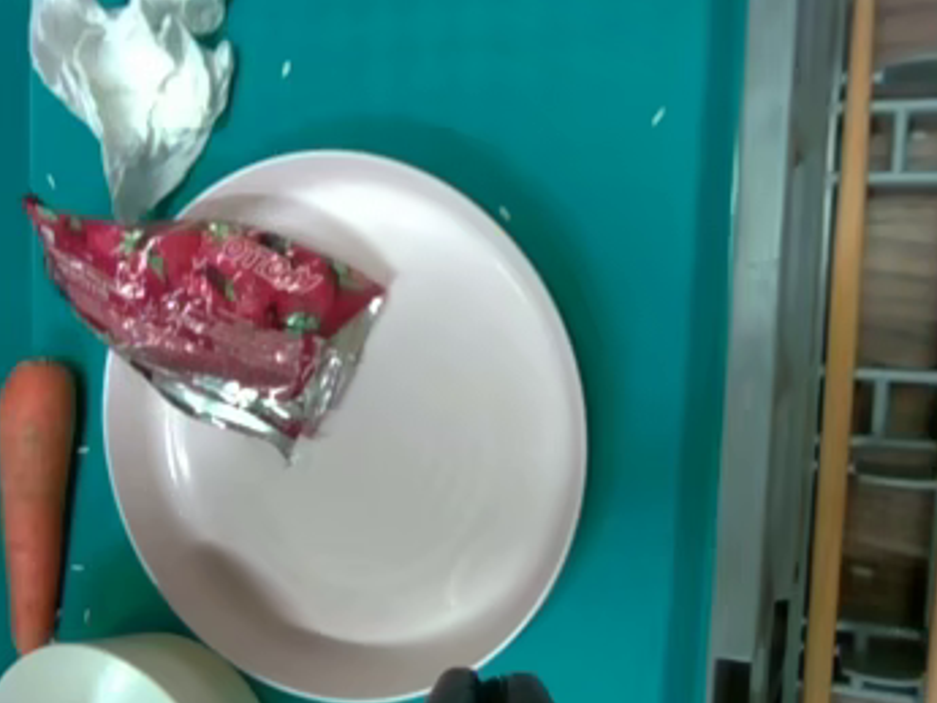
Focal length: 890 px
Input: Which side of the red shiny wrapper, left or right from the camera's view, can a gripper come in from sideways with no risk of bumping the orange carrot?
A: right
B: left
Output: A
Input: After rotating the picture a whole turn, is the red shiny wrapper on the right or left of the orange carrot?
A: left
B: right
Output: B
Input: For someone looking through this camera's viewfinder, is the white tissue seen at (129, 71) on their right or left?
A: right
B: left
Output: B
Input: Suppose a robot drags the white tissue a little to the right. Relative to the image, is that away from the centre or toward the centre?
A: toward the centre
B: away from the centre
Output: A
